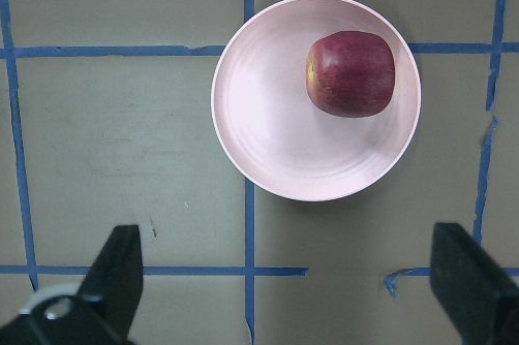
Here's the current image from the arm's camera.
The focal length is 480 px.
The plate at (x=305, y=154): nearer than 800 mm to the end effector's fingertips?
Yes
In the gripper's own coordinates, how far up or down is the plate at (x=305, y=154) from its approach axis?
Down: 64 mm
